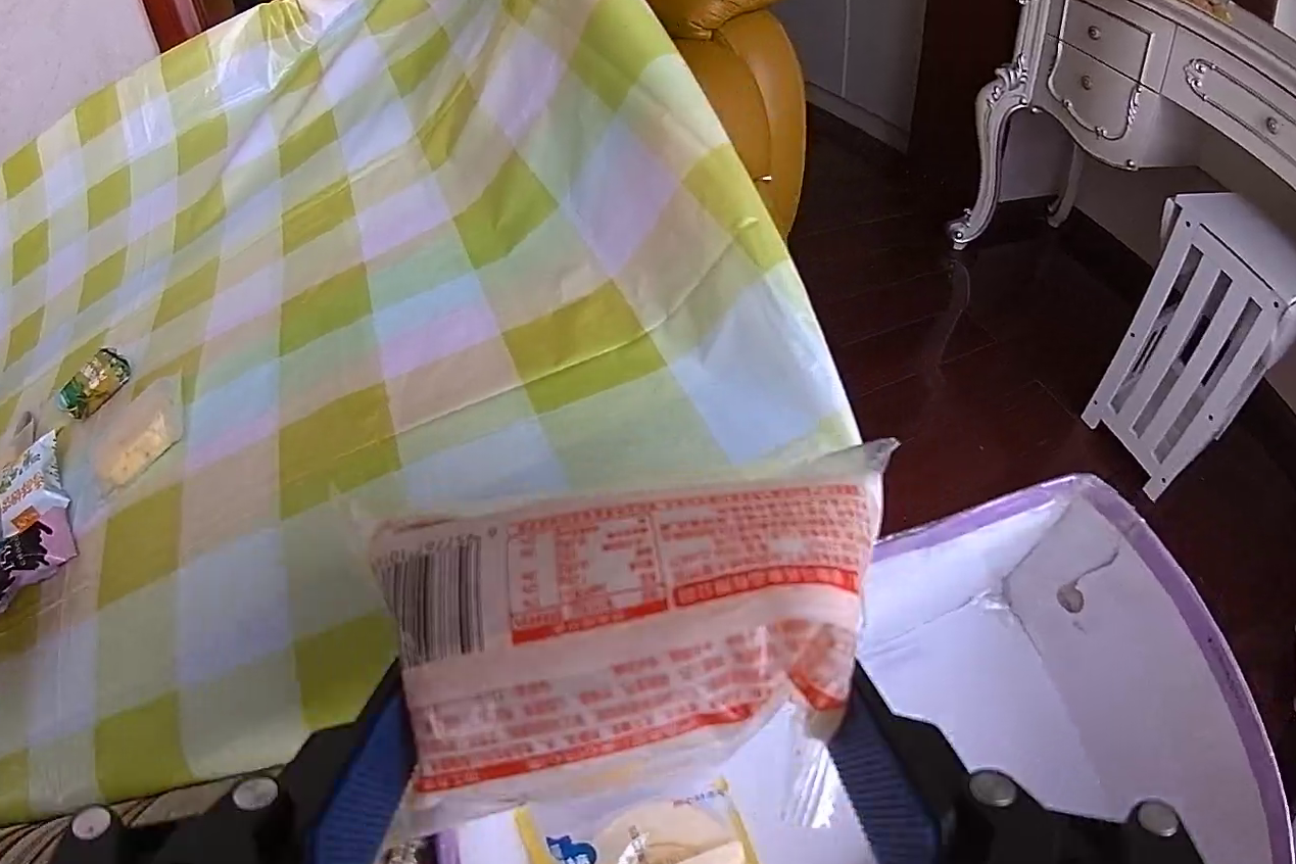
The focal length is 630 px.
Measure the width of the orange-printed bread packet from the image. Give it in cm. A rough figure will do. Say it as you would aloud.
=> five centimetres
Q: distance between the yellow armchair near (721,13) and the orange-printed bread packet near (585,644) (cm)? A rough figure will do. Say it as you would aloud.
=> one hundred eleven centimetres
